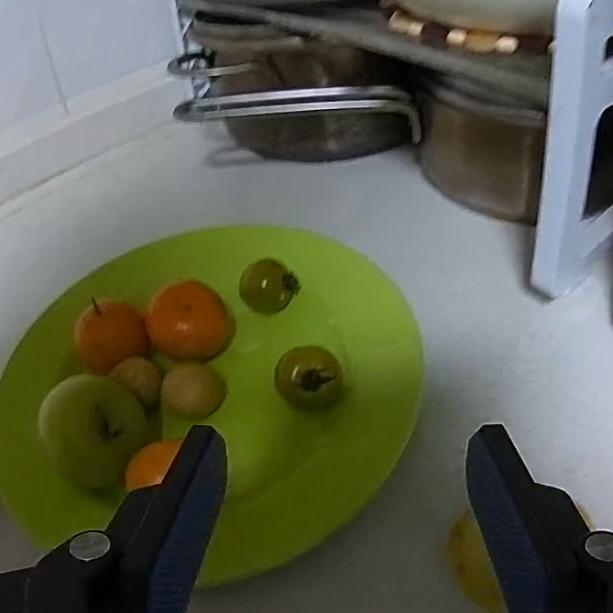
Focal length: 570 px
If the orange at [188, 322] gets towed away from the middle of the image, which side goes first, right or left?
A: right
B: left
B
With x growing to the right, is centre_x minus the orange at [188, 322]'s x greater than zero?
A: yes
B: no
A
